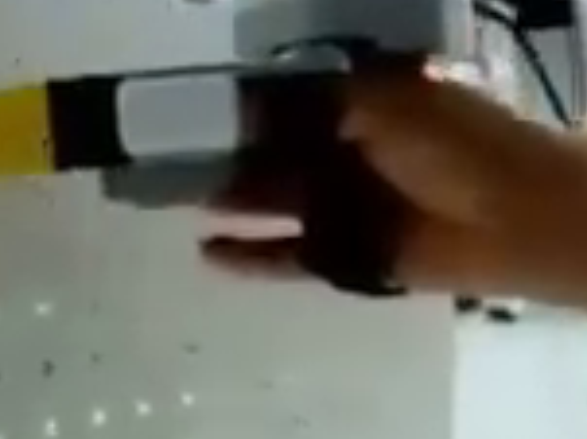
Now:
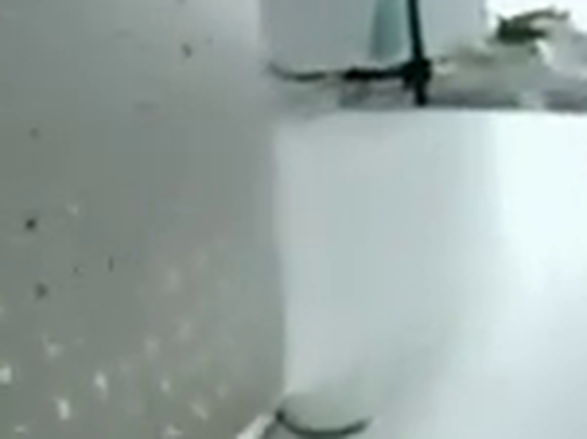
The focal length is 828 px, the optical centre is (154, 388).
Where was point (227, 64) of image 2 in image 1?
hidden
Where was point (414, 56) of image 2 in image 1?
out of view
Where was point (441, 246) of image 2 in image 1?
out of view
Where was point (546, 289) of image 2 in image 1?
out of view
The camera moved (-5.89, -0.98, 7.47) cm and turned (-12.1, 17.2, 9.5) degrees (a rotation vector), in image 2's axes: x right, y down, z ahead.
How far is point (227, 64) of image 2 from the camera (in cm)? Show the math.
Match in image 1: hidden, so can't triangulate
Estimated depth ≈ 40.9 cm
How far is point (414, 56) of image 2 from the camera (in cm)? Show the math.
Match in image 1: out of view, so can't triangulate
Estimated depth ≈ 194.4 cm
